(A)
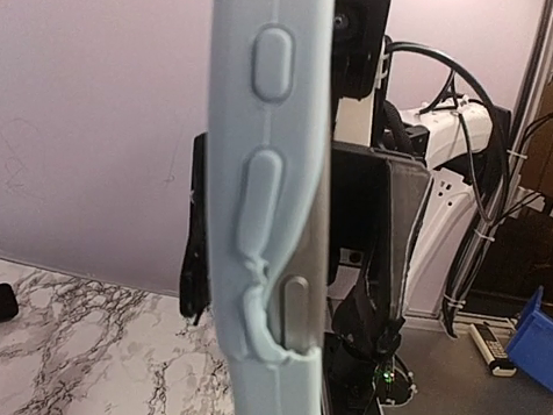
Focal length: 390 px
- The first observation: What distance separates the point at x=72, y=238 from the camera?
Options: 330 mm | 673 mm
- 673 mm
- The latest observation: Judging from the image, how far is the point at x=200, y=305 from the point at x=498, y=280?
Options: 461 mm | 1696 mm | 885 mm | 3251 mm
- 3251 mm
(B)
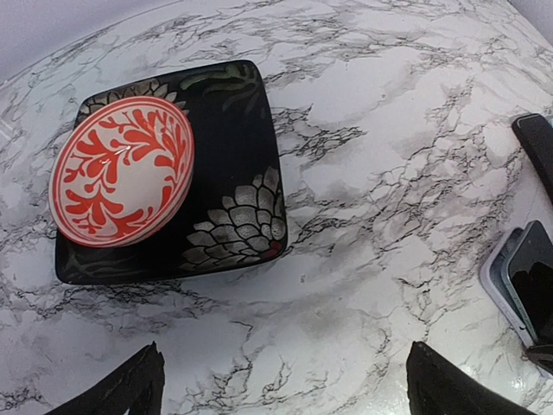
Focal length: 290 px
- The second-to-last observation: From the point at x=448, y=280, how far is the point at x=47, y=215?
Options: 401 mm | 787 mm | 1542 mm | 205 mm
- 787 mm
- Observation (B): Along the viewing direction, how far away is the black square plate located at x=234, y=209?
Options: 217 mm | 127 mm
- 217 mm
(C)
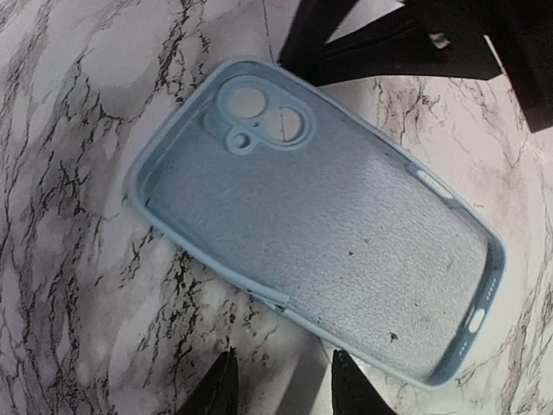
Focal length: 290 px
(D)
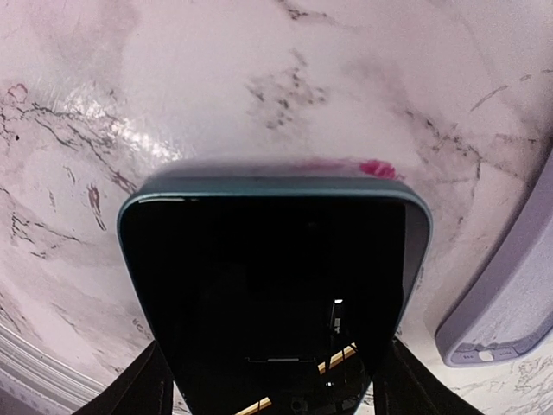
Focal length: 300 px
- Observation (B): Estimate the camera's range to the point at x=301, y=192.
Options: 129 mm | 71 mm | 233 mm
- 233 mm
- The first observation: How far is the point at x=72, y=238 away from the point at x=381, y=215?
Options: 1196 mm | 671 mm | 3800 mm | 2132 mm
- 671 mm
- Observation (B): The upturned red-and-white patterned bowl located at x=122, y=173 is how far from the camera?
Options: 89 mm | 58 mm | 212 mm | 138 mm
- 212 mm
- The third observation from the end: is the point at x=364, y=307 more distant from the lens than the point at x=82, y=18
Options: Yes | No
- No
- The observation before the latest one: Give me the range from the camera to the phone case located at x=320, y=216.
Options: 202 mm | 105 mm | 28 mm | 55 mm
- 105 mm
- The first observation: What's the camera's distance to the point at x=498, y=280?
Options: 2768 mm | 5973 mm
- 2768 mm
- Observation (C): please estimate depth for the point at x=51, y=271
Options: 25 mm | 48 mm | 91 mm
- 91 mm
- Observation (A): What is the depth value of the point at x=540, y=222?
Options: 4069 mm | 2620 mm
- 2620 mm
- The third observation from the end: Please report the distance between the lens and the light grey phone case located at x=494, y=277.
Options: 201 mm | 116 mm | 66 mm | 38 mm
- 201 mm
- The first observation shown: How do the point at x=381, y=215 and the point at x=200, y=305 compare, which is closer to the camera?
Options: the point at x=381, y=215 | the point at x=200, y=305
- the point at x=200, y=305
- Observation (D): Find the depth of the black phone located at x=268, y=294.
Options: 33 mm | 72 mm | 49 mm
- 72 mm
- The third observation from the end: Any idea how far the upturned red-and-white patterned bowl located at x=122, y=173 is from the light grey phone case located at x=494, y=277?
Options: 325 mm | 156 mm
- 325 mm
